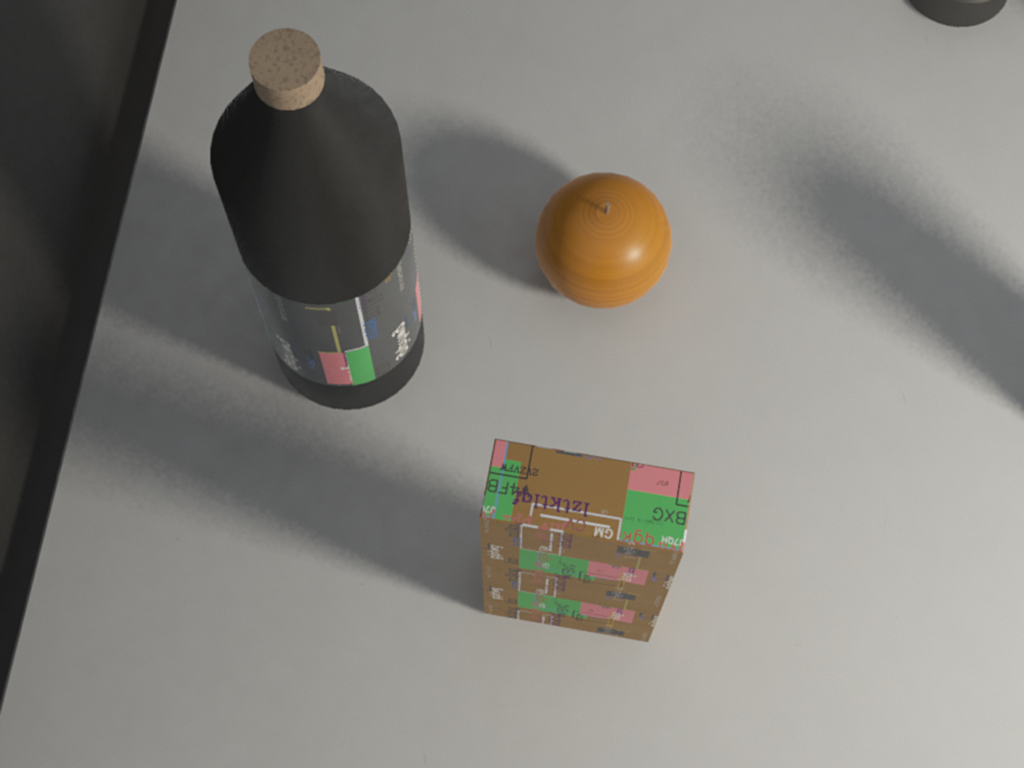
(1) Is the bottle at pixel (x=322, y=223) out past 100cm from the camera? Write 1 for yes and 0 for no.
Solution: 0
(2) How far does the camera sit from the box at pixel (x=581, y=538) (centimetres)?
Solution: 74.4cm
(3) Give the depth of point (x=994, y=6) relative to the camera. (Unit: centimetres)
Solution: 103.9cm
